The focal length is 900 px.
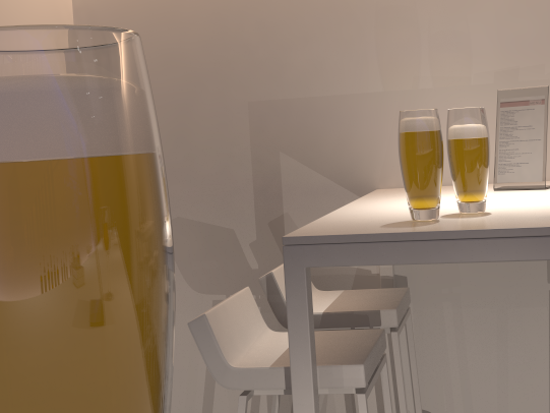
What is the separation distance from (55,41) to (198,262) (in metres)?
3.31

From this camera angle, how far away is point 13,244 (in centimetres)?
33

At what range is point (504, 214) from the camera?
84.9 inches

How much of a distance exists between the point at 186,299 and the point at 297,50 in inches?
42.9

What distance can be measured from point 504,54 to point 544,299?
909mm

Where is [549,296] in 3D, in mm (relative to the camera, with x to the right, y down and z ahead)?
(1004, 328, 3302)

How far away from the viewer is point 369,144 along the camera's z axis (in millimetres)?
3416

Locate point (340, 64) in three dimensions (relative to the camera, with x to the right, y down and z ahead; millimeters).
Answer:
(249, -542, 3417)

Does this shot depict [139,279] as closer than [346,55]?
Yes

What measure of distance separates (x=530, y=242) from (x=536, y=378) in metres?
1.65

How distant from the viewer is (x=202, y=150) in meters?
3.58

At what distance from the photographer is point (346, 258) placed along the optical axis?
1947 mm

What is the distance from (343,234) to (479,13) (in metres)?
1.65

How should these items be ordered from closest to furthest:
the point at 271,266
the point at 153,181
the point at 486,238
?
the point at 153,181 < the point at 486,238 < the point at 271,266

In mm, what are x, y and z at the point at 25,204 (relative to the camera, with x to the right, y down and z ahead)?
(-91, -1, 333)

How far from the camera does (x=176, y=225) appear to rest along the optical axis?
364 cm

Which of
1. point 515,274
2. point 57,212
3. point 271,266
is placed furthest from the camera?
point 271,266

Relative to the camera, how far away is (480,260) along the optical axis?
188 cm

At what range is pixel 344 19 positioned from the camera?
340cm

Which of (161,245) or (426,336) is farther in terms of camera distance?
(426,336)

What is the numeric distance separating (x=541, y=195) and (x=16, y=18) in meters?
1.93

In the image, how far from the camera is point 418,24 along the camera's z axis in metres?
3.33

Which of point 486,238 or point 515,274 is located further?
point 515,274
